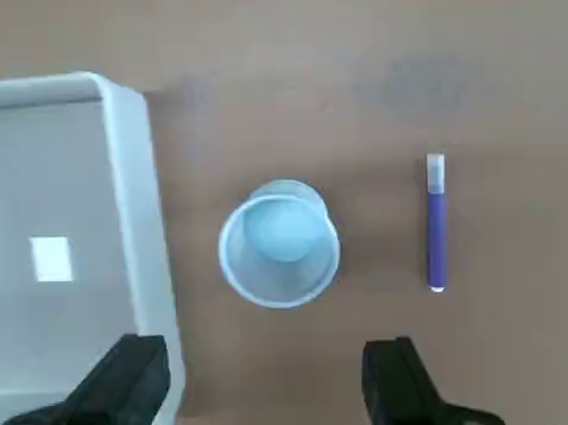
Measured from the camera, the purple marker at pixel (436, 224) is 42.6 cm away.
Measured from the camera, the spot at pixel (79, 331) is 47.6 cm away.
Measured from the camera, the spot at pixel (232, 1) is 40.0 cm away.
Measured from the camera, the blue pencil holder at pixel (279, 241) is 44.1 cm away.
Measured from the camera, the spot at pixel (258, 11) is 40.1 cm away.
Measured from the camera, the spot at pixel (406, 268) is 44.5 cm away.
